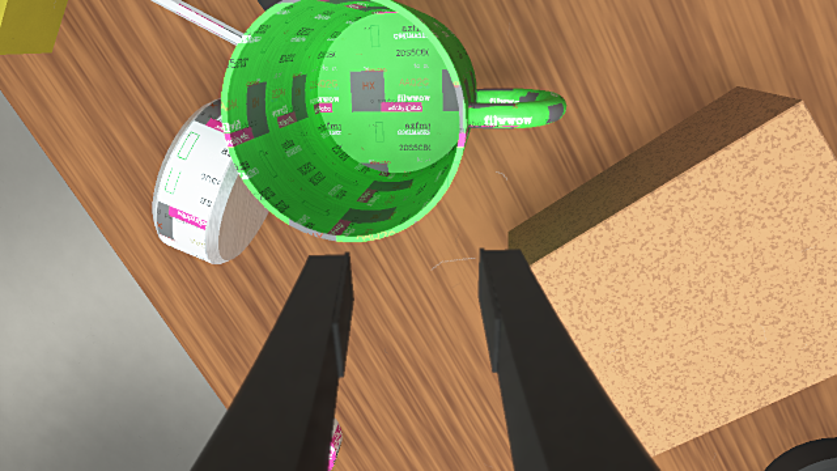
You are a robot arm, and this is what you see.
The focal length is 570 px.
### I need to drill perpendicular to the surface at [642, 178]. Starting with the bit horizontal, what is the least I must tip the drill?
0 degrees.

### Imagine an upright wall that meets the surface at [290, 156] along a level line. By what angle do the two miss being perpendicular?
89 degrees.

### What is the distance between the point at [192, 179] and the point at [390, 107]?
0.11 m.

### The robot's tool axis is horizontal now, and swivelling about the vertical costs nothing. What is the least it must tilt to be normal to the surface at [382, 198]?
1 degree.

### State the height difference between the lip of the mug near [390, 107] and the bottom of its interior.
0.11 m.

